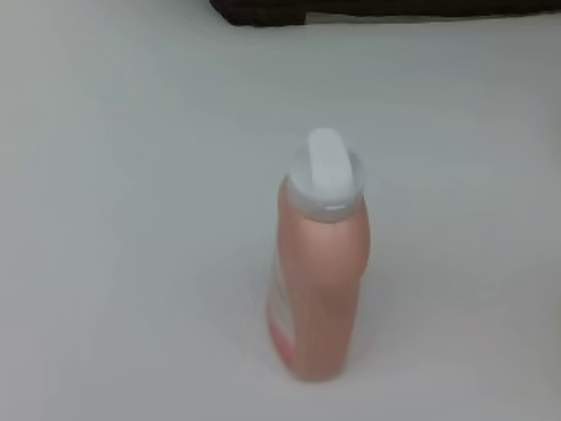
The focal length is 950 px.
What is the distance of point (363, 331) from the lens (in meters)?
0.424

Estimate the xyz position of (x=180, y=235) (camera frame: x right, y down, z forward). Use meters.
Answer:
(-0.047, 0.012, 0.448)

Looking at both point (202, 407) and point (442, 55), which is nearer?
point (202, 407)

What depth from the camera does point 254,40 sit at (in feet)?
1.732

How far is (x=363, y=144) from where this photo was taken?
19.23 inches

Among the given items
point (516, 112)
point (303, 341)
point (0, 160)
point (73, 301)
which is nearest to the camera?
point (303, 341)

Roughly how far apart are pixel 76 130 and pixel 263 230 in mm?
113

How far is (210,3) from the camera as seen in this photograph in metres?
0.543

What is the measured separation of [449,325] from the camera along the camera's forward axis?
0.429 metres

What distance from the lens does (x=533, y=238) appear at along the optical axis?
0.460 metres

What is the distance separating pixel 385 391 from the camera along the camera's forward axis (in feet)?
1.340

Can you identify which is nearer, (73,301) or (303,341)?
(303,341)

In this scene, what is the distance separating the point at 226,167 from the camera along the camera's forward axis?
18.65 inches

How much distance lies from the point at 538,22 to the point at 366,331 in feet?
0.756

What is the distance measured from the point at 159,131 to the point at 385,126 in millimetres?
116

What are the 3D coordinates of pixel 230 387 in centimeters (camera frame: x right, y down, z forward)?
(-2.1, 7.4, 40.4)

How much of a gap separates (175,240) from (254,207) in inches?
1.66

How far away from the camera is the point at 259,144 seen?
0.484 m

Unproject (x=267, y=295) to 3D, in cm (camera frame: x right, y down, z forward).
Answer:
(-0.6, 3.8, 43.3)

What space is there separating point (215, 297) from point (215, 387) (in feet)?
0.141

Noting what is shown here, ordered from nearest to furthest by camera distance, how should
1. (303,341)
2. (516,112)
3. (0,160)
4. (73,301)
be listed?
(303,341)
(73,301)
(0,160)
(516,112)

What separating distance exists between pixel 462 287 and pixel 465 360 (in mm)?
36

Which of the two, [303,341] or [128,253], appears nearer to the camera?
[303,341]
